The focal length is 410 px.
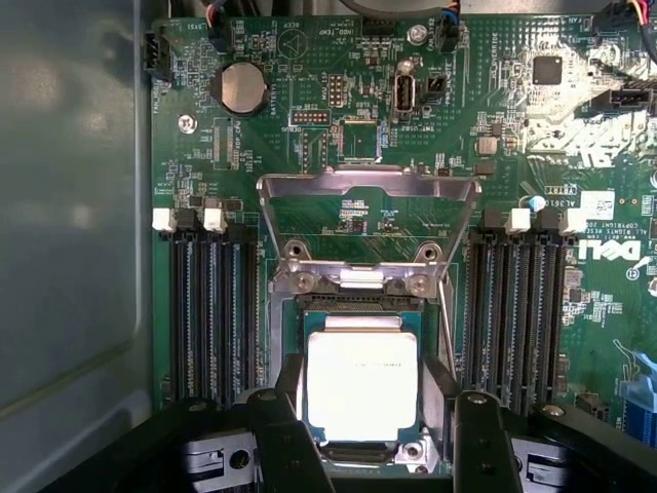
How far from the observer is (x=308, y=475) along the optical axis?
0.073 metres

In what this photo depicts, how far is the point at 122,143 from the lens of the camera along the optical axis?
0.155 m

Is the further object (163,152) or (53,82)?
(163,152)

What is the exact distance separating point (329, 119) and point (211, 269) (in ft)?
0.258

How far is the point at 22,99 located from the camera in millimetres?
107

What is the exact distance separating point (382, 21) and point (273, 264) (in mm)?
108

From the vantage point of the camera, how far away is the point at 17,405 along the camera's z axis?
109 millimetres

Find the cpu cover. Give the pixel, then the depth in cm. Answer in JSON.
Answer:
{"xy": [368, 182], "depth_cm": 10.8}

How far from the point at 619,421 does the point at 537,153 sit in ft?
0.381

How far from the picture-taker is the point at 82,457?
0.139 meters

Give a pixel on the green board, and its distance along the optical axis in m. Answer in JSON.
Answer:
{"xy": [258, 135], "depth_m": 0.167}

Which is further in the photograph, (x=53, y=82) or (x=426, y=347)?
(x=426, y=347)

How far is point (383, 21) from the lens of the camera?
16.0 cm

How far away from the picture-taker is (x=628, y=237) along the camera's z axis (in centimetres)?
16.0

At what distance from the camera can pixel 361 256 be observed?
0.551ft

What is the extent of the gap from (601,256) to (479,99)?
3.15 inches

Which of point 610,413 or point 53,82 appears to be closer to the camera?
point 53,82

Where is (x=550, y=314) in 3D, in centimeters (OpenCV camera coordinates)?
(8.9, 2.6, 16.1)

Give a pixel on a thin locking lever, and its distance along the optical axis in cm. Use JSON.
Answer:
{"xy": [445, 319], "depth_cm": 16.2}

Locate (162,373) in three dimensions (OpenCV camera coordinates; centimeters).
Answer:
(-7.2, 5.4, 17.6)
